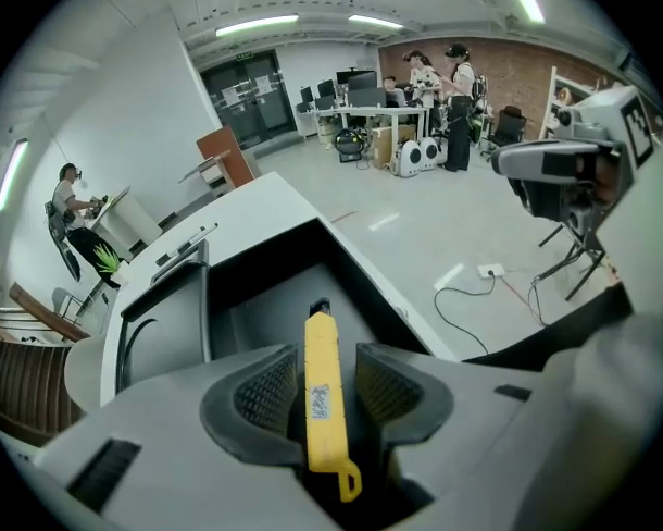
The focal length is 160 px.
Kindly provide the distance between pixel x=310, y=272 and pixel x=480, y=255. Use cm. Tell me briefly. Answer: Around 146.7 cm, point to point.
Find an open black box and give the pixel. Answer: x=262, y=278
